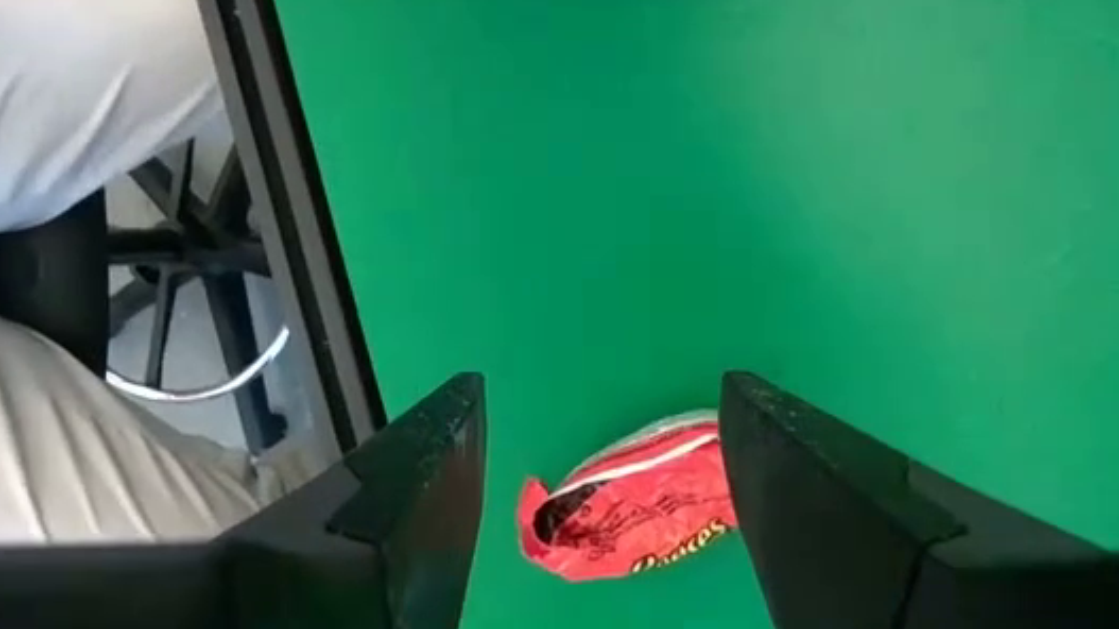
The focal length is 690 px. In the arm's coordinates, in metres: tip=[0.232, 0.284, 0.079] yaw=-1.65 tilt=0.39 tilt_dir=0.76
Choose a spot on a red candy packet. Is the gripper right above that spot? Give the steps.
Red candy packet: at (640, 506)
Where the gripper would land: (671, 325)
Offset right in the picture ≈ -0.005 m
Offset up in the picture ≈ -0.043 m
Picture right, in the arm's axes = (cos(yaw), sin(yaw)) = (cos(-1.65), sin(-1.65)) = (-0.079, -0.997)
Picture up, in the arm's axes = (-sin(yaw), cos(yaw)) = (0.997, -0.079)
Move = offset right · picture right + offset up · picture up = -0.005 · (-0.079, -0.997) + (-0.043) · (0.997, -0.079) = (-0.042, 0.008) m
Target = tip + move = (0.232, 0.284) + (-0.042, 0.008) = (0.190, 0.292) m
Length of the move = √((-0.042)² + 0.008²) = 0.043 m
Lined up (within 0.02 m)? 0.043 ≥ 0.02, so no
